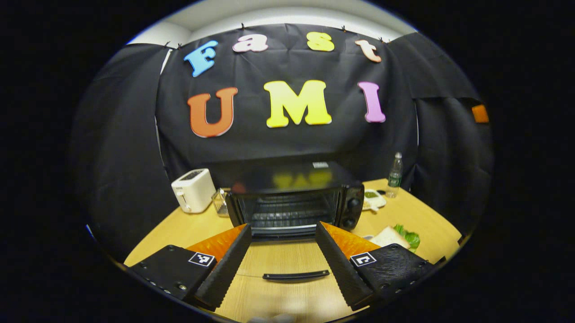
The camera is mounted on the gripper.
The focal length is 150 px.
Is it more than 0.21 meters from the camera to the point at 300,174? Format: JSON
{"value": true}
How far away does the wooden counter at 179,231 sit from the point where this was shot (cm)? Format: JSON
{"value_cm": 34.4}
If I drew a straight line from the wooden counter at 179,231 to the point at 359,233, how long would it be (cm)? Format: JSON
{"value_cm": 58.2}
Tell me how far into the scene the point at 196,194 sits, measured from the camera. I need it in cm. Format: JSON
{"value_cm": 43.7}
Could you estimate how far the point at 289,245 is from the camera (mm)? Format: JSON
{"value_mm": 322}
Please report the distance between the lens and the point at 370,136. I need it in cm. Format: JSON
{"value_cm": 64.2}
